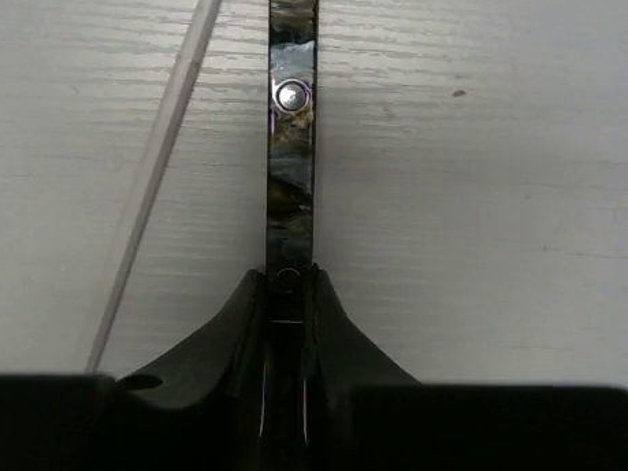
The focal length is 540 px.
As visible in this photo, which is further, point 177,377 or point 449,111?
point 449,111

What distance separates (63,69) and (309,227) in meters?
0.075

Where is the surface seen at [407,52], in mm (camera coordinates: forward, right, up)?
(139, 24, 48)

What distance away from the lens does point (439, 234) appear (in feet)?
0.492

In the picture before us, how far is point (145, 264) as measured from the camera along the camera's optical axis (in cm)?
14.8

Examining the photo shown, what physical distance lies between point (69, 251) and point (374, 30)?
0.101 meters

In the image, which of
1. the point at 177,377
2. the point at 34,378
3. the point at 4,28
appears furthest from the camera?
the point at 4,28

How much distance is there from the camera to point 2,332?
0.495 feet

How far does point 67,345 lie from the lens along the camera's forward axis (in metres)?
0.153

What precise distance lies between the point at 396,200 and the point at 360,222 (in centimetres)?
1.1

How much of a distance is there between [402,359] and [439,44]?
0.291 ft

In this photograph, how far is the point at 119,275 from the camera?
149 mm

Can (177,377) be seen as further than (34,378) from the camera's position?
Yes

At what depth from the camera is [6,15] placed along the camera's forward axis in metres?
0.133

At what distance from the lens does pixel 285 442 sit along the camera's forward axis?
137mm

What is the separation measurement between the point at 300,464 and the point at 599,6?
0.143 m

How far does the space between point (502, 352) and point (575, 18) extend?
9.5 cm

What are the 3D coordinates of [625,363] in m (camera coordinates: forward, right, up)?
(0.161, 0.094, -0.039)

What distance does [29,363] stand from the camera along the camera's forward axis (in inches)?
6.04

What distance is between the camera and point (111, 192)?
0.144m

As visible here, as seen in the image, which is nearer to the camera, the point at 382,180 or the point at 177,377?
the point at 177,377

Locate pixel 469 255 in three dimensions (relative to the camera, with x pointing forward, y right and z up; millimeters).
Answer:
(152, 44, -6)

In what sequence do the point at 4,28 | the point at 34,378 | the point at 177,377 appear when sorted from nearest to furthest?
the point at 34,378 → the point at 177,377 → the point at 4,28
